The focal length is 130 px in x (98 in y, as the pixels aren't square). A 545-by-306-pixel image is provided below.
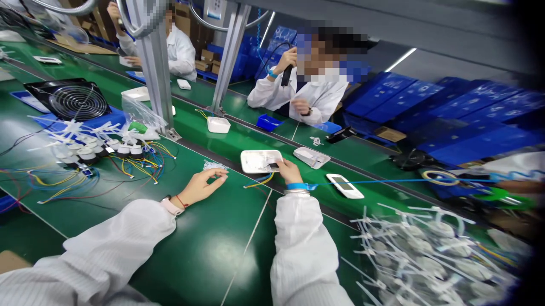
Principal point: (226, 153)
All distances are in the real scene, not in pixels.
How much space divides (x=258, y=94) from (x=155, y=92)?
2.006 feet

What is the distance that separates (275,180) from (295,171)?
0.082m

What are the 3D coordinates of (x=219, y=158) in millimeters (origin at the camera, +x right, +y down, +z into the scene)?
(-24, 26, 476)

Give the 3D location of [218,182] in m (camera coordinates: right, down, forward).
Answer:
(-0.017, 0.088, 0.296)

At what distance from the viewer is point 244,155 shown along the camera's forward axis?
42.2 cm

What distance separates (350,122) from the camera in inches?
168.63

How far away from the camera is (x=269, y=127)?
2.189 ft

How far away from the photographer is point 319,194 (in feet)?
1.522

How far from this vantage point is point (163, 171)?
15.08 inches

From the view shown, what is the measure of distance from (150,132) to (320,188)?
2.165 ft

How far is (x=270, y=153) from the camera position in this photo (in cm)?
44.0

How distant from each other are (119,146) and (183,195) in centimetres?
26.4

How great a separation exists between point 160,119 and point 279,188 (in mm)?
472

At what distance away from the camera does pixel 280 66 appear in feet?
2.097

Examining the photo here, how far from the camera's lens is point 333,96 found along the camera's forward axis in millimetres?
736

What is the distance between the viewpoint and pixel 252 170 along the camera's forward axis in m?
0.406

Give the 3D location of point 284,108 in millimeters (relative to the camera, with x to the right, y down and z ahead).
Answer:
(388, -394, 879)

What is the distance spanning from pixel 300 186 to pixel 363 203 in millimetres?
332
